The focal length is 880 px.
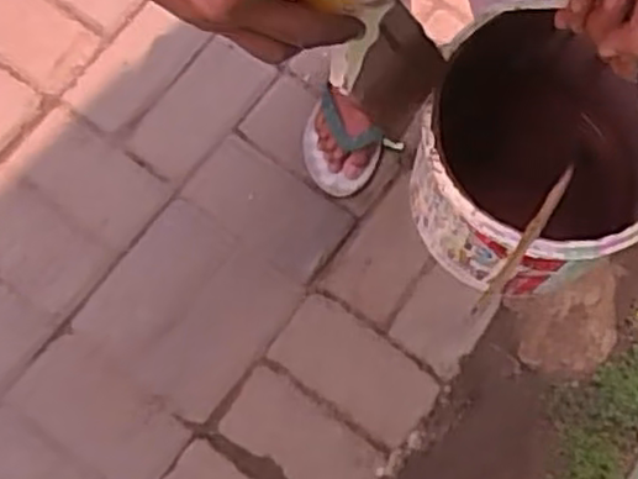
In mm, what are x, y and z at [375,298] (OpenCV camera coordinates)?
(77, 72, 1135)

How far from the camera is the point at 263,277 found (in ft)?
3.786

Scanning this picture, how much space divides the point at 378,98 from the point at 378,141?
65.7 cm

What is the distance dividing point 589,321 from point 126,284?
590 mm

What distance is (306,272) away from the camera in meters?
1.150

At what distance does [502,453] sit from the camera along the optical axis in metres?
1.083

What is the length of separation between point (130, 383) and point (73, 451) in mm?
96

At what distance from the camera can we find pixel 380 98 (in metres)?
0.515

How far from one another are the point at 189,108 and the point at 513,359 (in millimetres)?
546

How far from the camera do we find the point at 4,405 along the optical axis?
113.0 centimetres

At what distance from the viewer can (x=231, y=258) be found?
3.809 ft

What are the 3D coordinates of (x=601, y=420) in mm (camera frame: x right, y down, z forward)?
(346, 218, 1058)

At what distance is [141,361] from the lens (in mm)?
1136

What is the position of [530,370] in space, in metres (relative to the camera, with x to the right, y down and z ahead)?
(0.270, 0.164, 1.104)

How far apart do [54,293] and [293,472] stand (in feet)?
1.214

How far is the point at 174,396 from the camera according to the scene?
1127 mm

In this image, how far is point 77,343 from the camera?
3.749 feet

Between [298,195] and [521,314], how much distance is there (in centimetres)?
32.9
